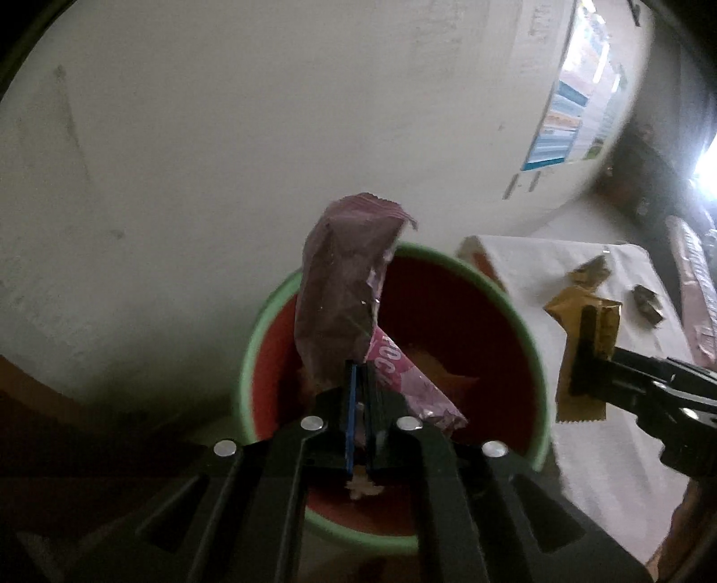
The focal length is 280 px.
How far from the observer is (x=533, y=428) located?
16.0 cm

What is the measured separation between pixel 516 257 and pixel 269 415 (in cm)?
31.2

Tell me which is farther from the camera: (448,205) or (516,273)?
(448,205)

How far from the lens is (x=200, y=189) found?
213 mm

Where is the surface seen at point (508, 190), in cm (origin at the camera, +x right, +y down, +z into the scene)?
(38.7, -28.7, 60.0)

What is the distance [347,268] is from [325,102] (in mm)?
215

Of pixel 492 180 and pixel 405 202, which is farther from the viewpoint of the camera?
pixel 492 180

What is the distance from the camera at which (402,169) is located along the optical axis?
353mm

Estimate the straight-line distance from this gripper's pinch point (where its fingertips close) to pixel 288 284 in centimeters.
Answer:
11.3

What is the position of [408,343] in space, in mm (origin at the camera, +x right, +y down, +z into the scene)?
(58, 49, 318)

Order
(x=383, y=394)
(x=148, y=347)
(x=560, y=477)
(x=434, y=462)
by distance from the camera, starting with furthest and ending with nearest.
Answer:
(x=148, y=347) > (x=560, y=477) > (x=383, y=394) > (x=434, y=462)

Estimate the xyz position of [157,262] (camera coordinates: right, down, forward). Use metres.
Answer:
(-0.213, -0.042, 0.234)

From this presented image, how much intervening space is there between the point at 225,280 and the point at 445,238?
0.46 meters

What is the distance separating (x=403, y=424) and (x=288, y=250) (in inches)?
12.04

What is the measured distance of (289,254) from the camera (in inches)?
13.83

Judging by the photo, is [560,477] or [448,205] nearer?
[560,477]

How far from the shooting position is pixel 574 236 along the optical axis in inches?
42.90

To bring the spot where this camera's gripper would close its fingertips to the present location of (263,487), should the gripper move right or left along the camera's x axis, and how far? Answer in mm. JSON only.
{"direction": "left", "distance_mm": 22}

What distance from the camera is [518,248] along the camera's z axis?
0.30 m

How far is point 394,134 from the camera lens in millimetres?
295

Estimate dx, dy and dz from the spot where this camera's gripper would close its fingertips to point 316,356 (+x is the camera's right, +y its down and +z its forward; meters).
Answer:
(-0.019, -0.010, -0.007)

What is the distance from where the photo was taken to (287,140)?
23.0 cm

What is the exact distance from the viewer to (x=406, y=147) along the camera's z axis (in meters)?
0.32

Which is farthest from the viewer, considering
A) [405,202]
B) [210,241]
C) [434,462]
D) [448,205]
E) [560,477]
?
[448,205]

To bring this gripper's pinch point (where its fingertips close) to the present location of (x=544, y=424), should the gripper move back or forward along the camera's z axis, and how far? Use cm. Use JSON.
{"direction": "forward", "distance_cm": 2.3}

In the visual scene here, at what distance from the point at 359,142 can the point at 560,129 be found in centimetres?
69.3

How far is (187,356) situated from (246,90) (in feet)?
1.22
